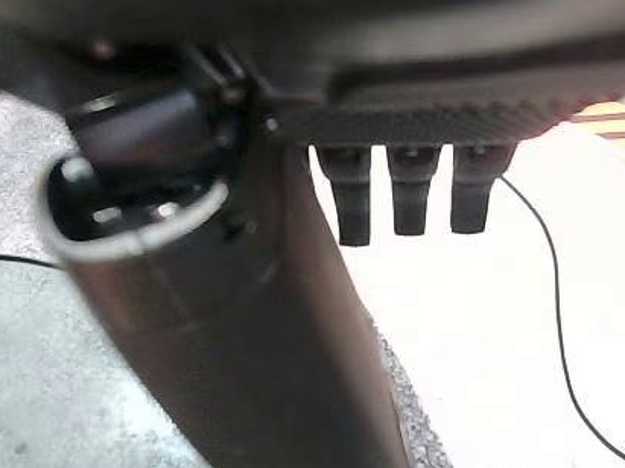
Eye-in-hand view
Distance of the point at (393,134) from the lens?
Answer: Maybe 6 centimeters.
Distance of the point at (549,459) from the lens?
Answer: Maybe 47 centimeters.
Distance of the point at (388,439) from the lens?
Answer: Maybe 8 centimeters.
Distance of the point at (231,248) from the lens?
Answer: Maybe 6 centimeters.
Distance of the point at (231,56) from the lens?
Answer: Maybe 5 centimeters.
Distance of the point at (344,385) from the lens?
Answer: Maybe 7 centimeters.
